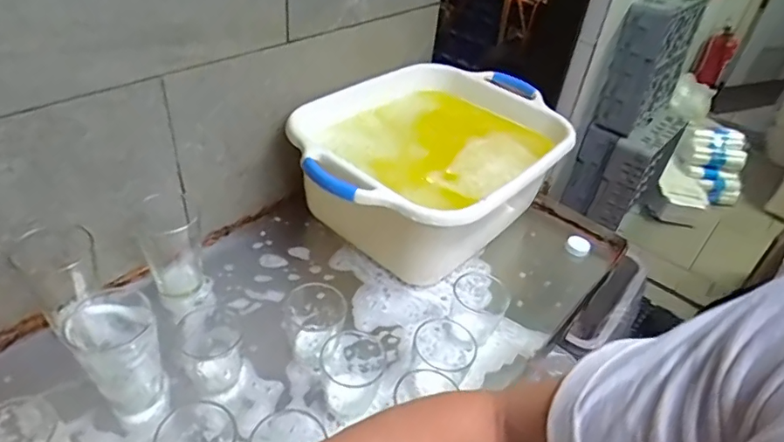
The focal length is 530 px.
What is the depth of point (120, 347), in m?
0.56
